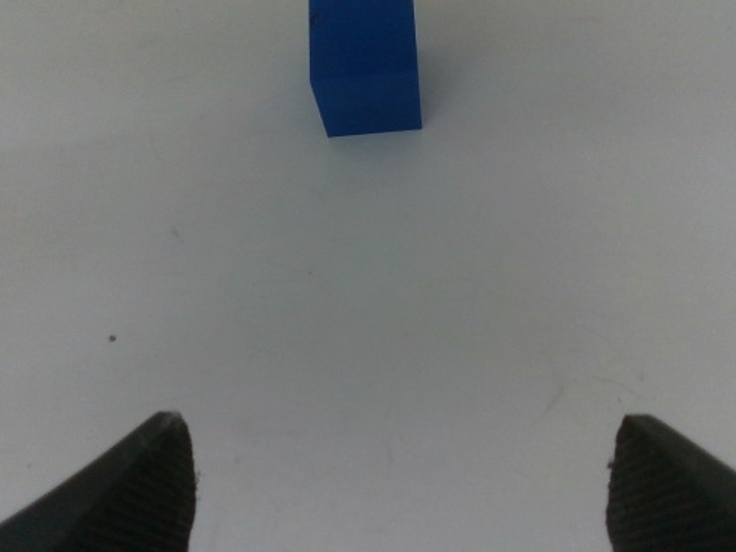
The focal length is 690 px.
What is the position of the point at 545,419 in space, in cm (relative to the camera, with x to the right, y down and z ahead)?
(7.6, 6.1, 29.9)

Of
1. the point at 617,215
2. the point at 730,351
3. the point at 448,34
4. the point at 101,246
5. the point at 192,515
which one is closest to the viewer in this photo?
the point at 192,515

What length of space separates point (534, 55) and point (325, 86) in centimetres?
12.0

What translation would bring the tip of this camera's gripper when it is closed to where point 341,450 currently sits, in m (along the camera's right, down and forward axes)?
(-0.017, 0.044, 0.185)

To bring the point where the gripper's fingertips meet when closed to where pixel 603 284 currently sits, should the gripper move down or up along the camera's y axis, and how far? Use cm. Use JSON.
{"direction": "up", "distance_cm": 2.9}

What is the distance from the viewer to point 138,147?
374mm

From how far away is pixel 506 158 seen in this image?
0.346 metres

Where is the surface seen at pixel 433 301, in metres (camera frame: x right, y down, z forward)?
(0.030, 0.012, 0.323)

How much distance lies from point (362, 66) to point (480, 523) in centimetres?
20.5

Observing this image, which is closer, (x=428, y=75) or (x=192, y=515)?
(x=192, y=515)

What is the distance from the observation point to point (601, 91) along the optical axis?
353mm

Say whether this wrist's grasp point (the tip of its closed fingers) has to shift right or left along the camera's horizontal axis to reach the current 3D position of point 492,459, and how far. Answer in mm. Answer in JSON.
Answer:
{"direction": "right", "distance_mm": 48}

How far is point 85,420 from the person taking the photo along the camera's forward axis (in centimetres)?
32.1

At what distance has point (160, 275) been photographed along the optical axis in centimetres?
34.4

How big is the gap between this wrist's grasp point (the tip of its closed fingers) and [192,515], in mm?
37

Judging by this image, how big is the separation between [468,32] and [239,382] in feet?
0.722

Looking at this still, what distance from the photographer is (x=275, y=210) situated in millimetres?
350

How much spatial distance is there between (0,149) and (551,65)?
303mm

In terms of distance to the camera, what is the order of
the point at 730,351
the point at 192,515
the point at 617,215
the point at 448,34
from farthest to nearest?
the point at 448,34
the point at 617,215
the point at 730,351
the point at 192,515

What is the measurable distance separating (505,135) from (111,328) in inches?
8.56

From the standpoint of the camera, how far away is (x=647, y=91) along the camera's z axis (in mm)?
350

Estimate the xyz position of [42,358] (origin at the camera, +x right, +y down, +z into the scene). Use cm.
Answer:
(-15.9, 4.0, 33.6)

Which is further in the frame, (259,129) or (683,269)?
(259,129)

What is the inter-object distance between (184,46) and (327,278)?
169 mm

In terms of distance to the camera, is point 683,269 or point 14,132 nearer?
point 683,269

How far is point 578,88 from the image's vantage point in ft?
1.165

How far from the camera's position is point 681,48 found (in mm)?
357
